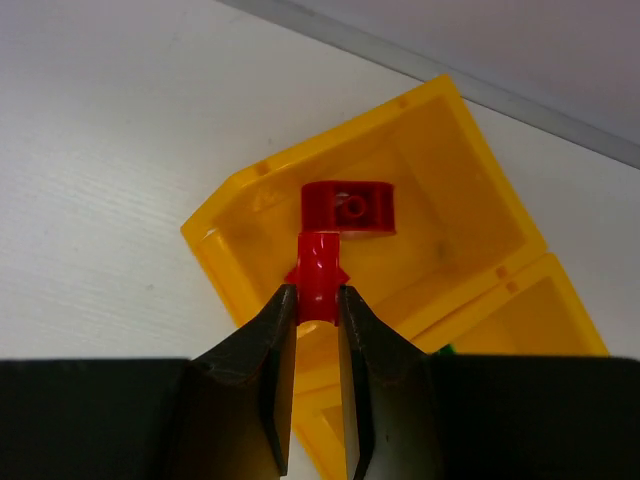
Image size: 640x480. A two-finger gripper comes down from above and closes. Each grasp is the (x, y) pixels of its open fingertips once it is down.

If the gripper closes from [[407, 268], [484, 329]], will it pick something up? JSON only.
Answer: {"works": true}

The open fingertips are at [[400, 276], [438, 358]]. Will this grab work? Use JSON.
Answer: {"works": true}

